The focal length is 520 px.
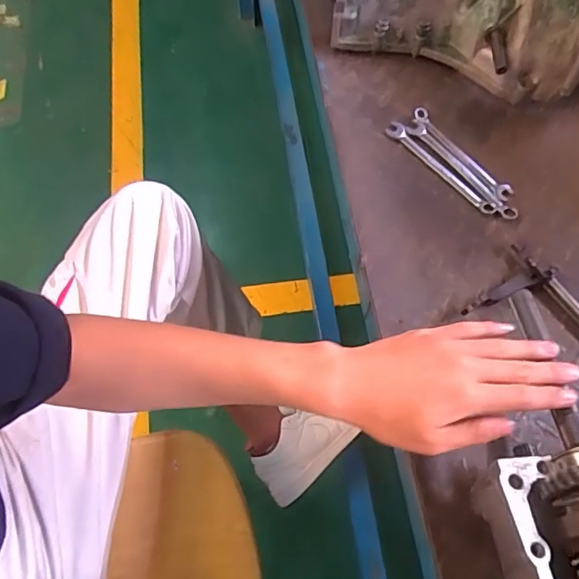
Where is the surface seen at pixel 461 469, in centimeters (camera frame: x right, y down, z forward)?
(15.0, 15.8, 45.4)

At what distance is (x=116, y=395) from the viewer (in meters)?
0.413

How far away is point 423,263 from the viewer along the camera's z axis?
0.548m

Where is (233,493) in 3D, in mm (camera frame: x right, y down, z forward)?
(-71, 260, 663)

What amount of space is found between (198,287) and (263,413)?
0.738 ft

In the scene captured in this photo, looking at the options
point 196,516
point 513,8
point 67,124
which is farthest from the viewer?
point 67,124

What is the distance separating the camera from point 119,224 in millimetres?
687

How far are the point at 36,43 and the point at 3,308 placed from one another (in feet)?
5.336

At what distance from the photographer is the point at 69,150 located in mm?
1534

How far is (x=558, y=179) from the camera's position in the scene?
605 mm

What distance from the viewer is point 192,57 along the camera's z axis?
1.620 m

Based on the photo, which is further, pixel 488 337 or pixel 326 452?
pixel 326 452

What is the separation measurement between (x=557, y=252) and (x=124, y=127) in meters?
1.256

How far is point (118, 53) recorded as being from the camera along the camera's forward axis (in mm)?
1606

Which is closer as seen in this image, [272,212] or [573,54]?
[573,54]

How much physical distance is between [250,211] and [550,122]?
105.6 centimetres

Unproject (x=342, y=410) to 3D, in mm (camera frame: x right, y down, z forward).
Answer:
(39, 89, 383)

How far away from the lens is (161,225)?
68.9cm

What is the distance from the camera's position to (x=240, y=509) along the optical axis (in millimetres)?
653

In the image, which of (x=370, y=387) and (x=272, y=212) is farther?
(x=272, y=212)

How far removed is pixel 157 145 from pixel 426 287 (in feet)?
4.340

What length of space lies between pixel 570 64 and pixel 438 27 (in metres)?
0.164

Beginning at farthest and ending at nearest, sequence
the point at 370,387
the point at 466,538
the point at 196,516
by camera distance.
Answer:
the point at 196,516
the point at 466,538
the point at 370,387
